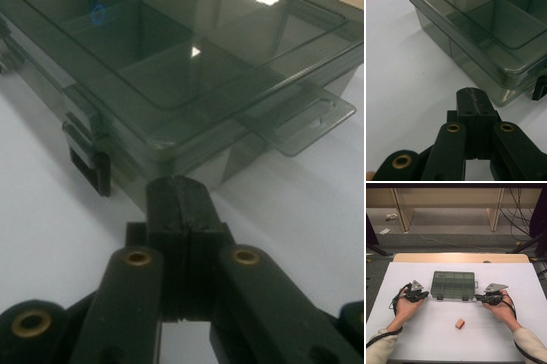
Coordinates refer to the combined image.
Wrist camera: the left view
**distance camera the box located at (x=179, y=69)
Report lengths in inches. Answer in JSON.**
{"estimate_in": 5.2}

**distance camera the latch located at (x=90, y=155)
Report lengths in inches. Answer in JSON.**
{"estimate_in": 4.8}

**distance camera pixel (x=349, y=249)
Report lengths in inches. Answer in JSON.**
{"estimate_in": 5.5}

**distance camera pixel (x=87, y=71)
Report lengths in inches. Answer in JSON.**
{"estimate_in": 4.8}

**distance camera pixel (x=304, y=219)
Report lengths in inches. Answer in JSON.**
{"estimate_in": 5.8}

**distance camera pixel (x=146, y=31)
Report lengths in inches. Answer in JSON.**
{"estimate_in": 7.0}

